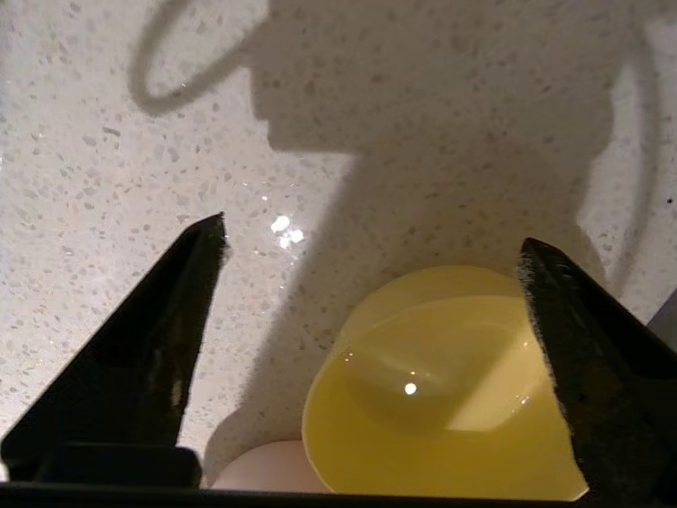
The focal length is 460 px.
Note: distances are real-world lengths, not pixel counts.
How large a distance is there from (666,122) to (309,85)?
0.442 ft

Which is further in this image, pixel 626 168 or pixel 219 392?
pixel 219 392

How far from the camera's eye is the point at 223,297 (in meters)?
0.21

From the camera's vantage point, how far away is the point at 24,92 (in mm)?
170

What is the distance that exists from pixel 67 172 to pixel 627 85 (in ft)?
0.72

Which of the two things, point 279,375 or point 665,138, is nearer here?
point 665,138

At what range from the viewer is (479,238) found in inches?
7.64

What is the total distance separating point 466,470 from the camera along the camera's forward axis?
0.21 m

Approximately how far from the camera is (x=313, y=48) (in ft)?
0.54

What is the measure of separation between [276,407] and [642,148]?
19.8 centimetres

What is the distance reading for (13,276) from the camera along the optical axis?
0.20 meters

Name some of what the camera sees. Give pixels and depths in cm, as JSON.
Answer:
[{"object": "round yellow bowl", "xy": [442, 395], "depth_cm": 22.2}]

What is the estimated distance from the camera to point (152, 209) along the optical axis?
0.19 meters

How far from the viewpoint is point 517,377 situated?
0.22 meters

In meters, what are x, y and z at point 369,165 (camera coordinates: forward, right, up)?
(0.182, 0.012, 0.035)

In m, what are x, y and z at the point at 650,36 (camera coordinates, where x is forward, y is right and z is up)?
(0.161, 0.109, 0.076)

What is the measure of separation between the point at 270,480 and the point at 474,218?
0.508ft
